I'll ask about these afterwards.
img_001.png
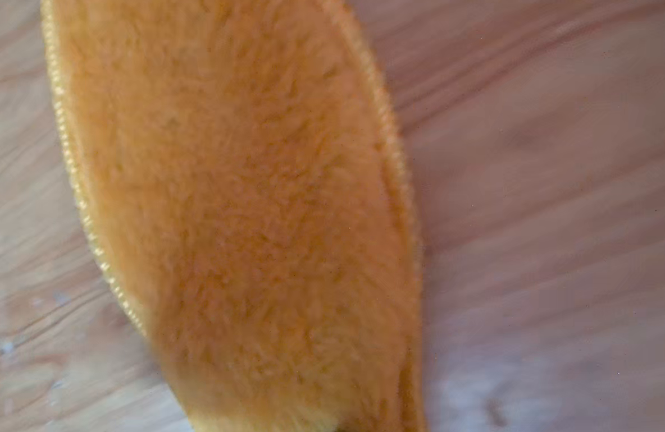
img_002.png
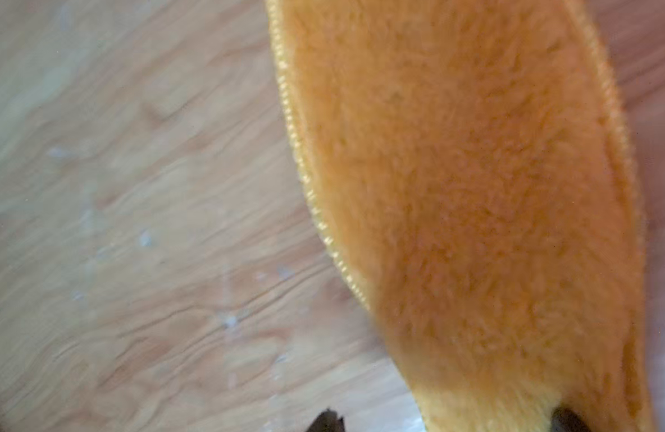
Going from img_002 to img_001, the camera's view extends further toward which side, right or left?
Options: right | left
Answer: right
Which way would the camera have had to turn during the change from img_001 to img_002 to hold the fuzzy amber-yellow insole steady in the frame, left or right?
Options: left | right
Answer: right
